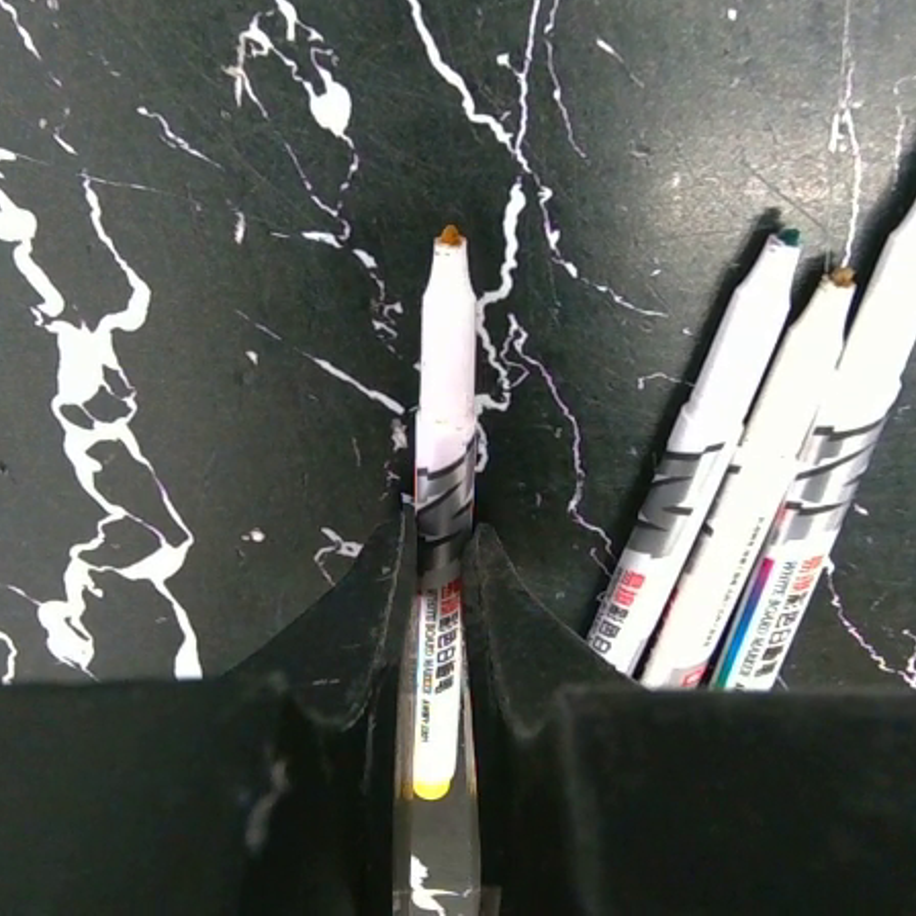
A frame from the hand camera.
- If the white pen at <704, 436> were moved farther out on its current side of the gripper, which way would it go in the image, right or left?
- right
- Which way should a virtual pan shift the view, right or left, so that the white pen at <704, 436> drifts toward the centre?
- right
